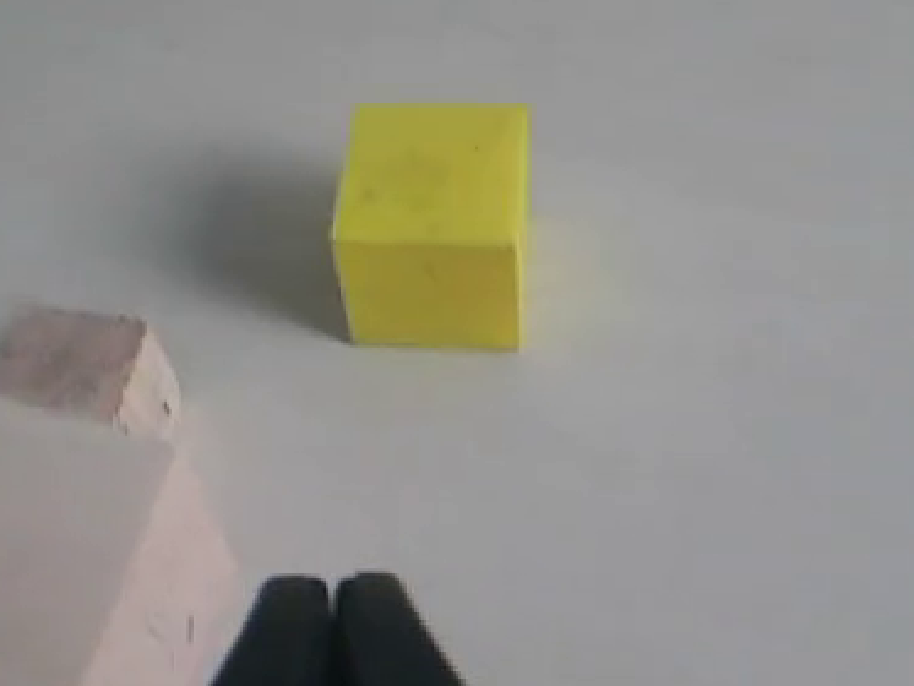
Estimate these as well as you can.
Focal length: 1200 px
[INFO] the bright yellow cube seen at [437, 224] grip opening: 6.3 cm.
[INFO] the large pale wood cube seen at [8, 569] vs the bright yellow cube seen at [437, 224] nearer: The large pale wood cube.
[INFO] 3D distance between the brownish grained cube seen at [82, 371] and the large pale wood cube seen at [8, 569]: 8.7 cm.
